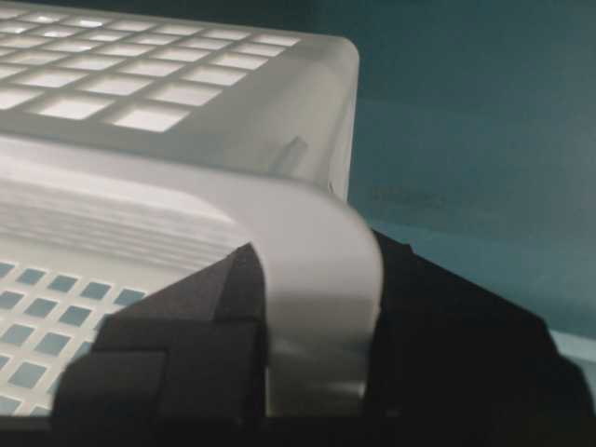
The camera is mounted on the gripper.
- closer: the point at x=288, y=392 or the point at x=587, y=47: The point at x=288, y=392
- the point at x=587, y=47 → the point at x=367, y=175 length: 9.7 cm
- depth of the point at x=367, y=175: 26.5 cm
